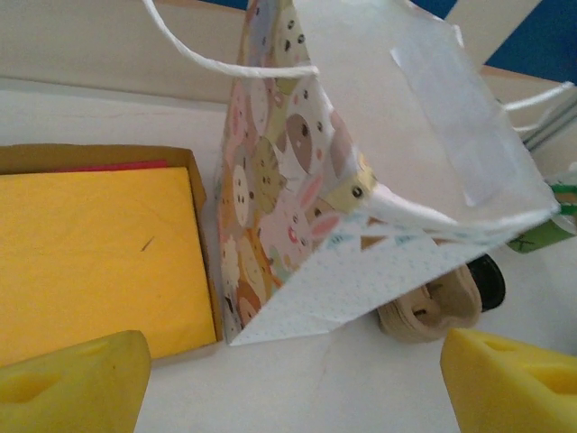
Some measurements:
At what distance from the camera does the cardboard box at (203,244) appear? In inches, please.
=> 14.6
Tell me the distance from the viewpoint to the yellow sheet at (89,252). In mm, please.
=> 329
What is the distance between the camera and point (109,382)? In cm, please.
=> 7.6
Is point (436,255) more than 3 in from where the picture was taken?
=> Yes
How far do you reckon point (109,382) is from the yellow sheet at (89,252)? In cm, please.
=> 29.3
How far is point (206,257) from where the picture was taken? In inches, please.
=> 14.4
